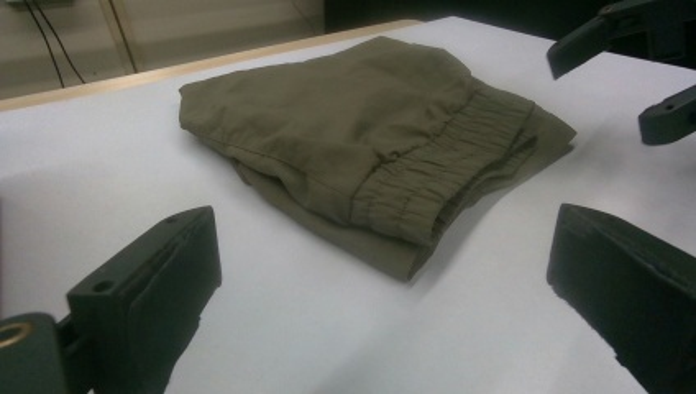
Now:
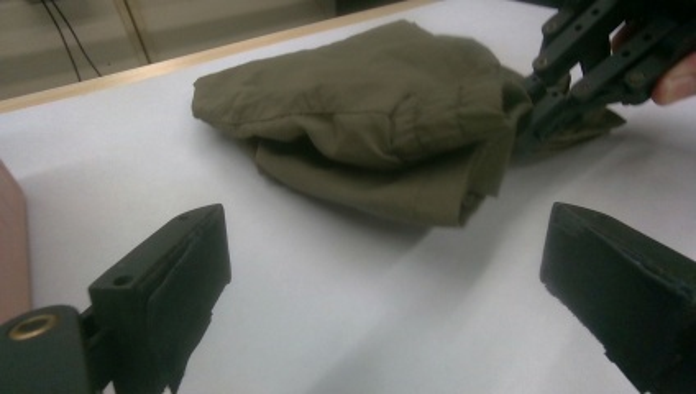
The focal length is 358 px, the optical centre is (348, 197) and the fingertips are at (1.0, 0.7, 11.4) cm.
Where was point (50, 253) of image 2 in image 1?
[25, 254]
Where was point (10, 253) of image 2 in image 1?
out of view
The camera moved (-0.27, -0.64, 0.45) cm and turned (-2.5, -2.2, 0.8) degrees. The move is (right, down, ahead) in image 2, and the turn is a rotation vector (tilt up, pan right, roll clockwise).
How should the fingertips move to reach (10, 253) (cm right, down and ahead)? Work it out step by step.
Same point in image 1: out of view, so can't triangulate
Depth ≈ 16.7 cm
Right of the camera ≈ -15.9 cm
Down from the camera ≈ 2.7 cm
From the fingertips = (right, down, depth) - fingertips = (-15.9, 2.7, 16.7) - (1.0, 0.7, 11.4) = (-16.9, 2.0, 5.3) cm
Between the fingers? no
